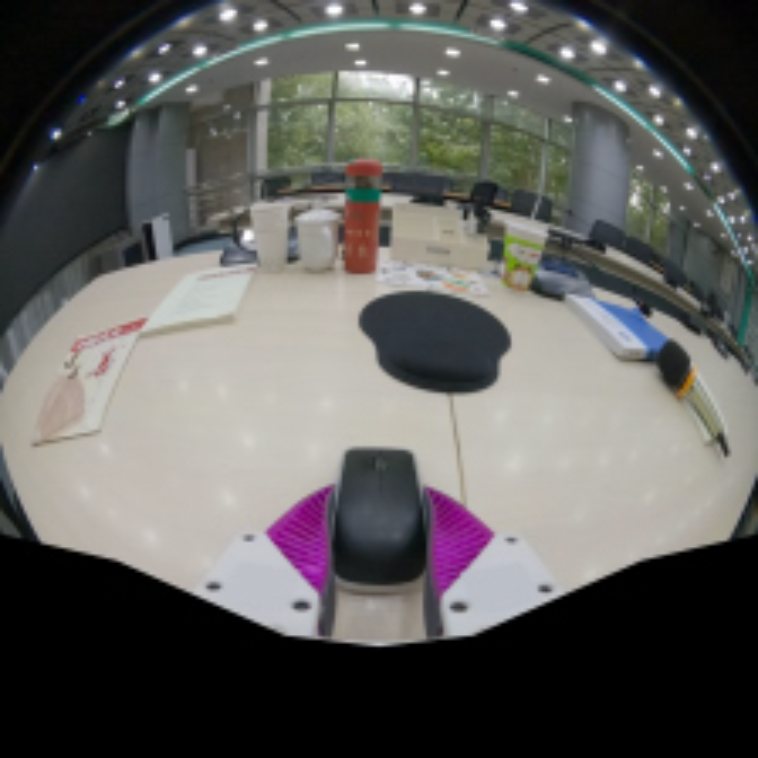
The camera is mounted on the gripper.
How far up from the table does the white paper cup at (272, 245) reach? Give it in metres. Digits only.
0.082

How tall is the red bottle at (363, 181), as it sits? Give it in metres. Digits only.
0.203

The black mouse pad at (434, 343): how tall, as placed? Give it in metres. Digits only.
0.015

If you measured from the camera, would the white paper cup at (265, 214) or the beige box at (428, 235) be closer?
white paper cup

